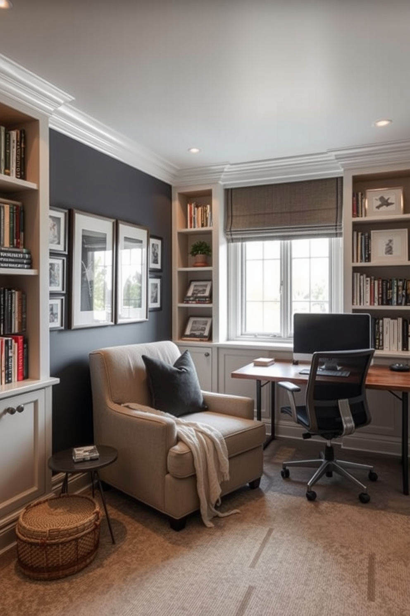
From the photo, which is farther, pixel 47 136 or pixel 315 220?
pixel 315 220

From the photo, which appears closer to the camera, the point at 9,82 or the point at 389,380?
the point at 9,82

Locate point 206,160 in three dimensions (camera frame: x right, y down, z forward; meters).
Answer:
(0.02, -1.36, 3.96)

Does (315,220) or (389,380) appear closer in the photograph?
(389,380)

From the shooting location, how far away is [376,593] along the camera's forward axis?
1918mm

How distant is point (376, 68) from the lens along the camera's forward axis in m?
2.29

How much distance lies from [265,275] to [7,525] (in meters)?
3.06

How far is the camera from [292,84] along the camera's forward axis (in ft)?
8.11

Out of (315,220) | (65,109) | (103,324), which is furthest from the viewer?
(315,220)

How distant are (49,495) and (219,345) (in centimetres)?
206

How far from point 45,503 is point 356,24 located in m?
2.76

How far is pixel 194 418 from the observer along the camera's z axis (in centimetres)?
296

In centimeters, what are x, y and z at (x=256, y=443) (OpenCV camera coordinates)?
(35, 92, 290)

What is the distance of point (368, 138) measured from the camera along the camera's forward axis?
132 inches

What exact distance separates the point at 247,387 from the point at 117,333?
139 centimetres

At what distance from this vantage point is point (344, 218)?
3.72 m

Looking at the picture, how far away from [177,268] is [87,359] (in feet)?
5.17

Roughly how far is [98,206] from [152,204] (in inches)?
33.1

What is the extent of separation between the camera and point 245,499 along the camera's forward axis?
111 inches

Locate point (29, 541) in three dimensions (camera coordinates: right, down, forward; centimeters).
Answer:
(-82, 108, 199)

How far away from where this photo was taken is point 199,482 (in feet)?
8.11

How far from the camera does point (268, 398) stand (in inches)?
160

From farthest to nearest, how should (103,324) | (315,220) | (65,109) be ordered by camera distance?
(315,220) > (103,324) > (65,109)
